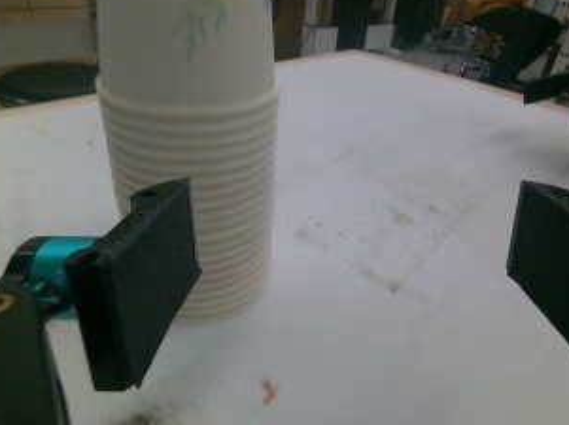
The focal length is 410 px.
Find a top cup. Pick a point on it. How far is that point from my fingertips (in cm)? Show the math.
Where the fingertips would meet: pixel (350, 225), depth ≈ 11.4 cm
Top cup: pixel (186, 38), depth ≈ 13.4 cm
Ahead = object depth - fingertip depth = 13.4 - 11.4 = 2.0 cm
Right of the fingertips ≈ -5.2 cm
Down from the fingertips ≈ -6.0 cm
Straight-line distance = sqrt(ahead^2 + right^2 + down^2) = sqrt(2.0^2 + (-5.2)^2 + (-6.0)^2) = 8.2 cm
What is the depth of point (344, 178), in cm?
33.2
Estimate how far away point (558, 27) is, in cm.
262.8
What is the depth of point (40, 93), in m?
0.99
